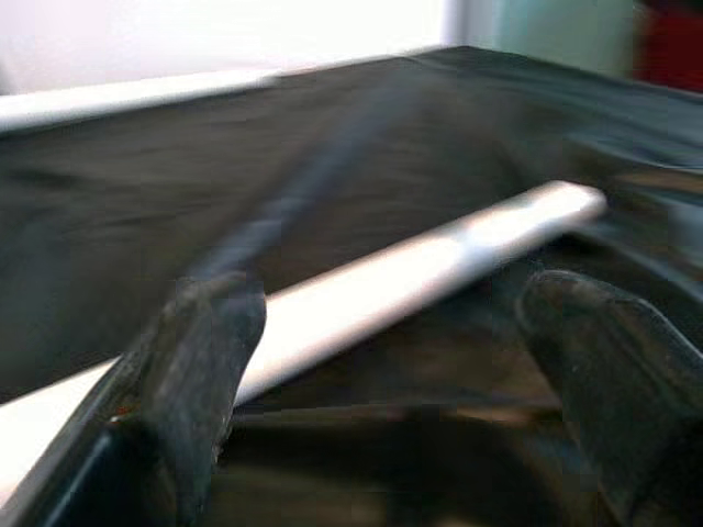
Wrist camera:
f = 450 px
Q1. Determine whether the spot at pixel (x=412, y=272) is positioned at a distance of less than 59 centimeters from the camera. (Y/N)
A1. Y

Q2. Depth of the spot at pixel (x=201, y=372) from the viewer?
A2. 6.9 centimeters or so.

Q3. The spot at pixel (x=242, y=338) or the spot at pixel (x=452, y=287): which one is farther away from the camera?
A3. Farther: the spot at pixel (x=452, y=287)

